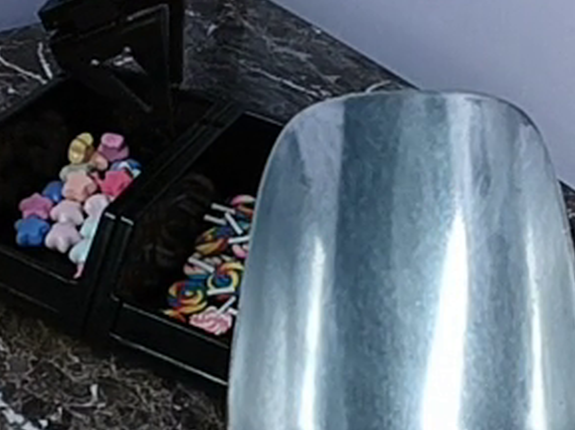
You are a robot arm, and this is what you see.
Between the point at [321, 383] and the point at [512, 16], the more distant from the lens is the point at [512, 16].
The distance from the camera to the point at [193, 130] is 16.3 inches.
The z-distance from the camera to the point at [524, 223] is 4.9 inches.
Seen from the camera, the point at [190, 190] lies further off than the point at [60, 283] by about 2.1 inches.
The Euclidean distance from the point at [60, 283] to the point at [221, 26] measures 18.1 inches.
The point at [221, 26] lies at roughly 28.9 inches from the camera.
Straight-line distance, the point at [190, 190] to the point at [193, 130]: 1.5 inches.
